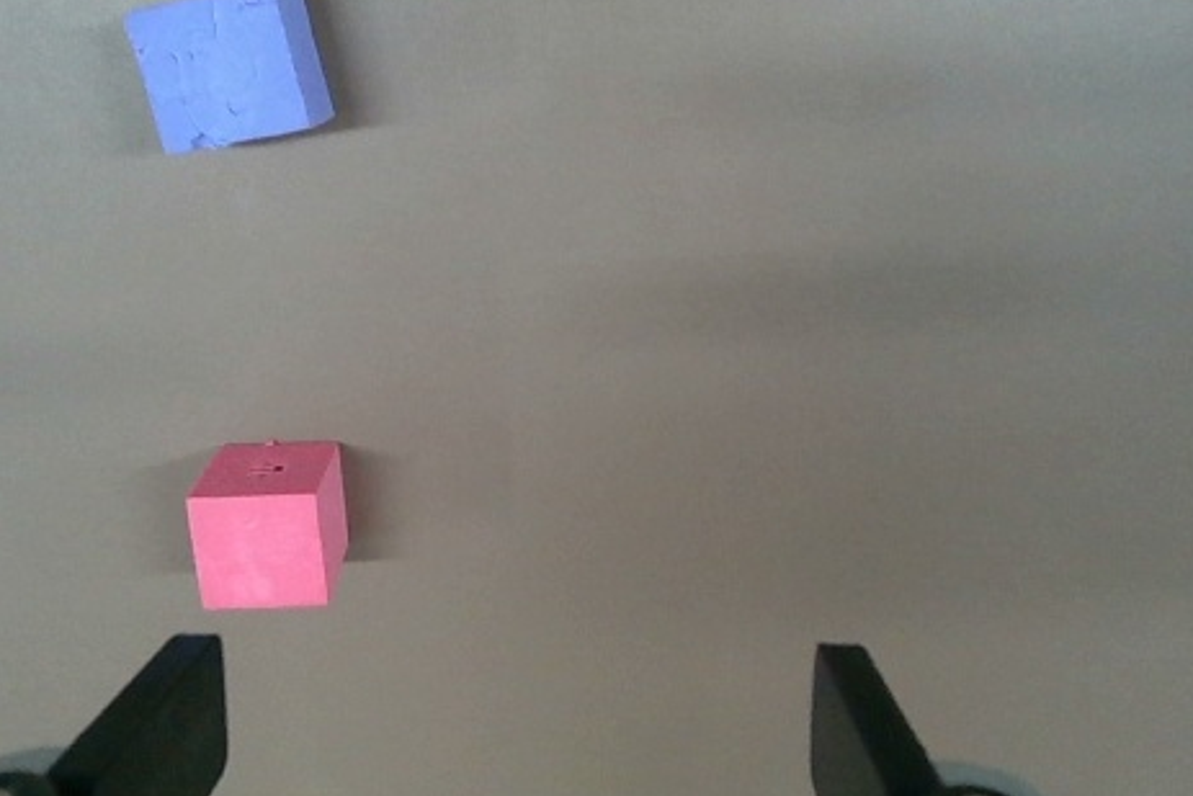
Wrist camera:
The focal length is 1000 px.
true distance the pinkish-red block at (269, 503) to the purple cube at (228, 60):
19.8 cm
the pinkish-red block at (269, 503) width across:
7.4 cm
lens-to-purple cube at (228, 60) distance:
40.4 cm
